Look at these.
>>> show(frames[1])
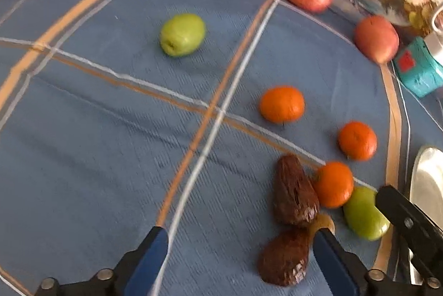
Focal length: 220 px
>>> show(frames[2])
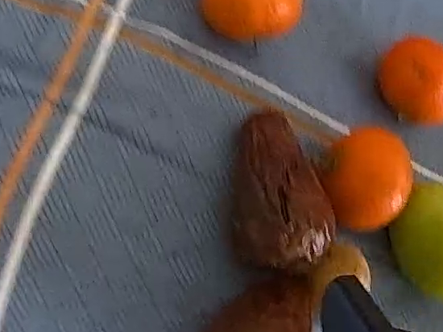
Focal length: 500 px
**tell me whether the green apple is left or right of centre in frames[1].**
Right.

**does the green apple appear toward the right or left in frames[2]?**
Right.

